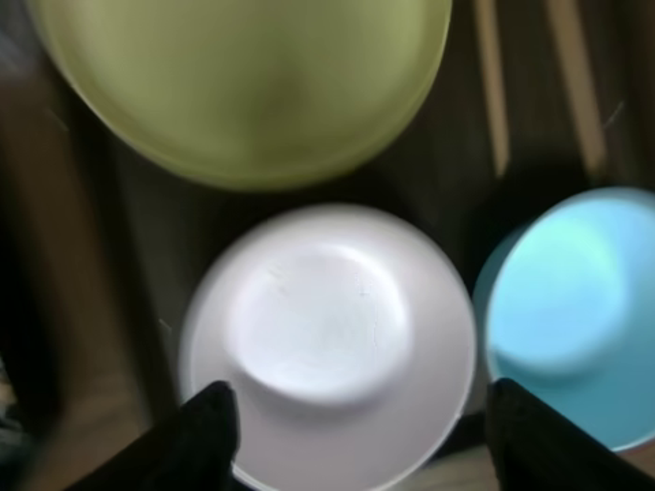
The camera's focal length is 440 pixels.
(1) The point at (416,311) nearer to the lens than the light blue bowl located at (601,307)?
Solution: yes
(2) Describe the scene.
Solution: A whitish bowl sits between two dark gripper fingers on a dark surface, with a yellow-green dish above it and a light blue cup or bowl to the right. Two thin tan sticks are at the upper right. The picture is somewhat blurry.
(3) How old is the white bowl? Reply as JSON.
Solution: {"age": null, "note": "can't tell from the photo"}
(4) Estimate the camera's range to the small white bowl located at (326,334). Give it in cm. Round it. Number only.
Solution: 22
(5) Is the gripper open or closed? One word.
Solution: Open
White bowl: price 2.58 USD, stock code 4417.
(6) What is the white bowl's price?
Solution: The white bowl's price is 2.58 USD.
(7) What's the 3D distance the light blue bowl located at (601,307) to the small white bowl located at (326,334)? Give it in cm. Round it. Number only.
Solution: 16
(8) Find the depth of the pale yellow plate located at (246,82). Give it in cm. Round it. Number only.
Solution: 22
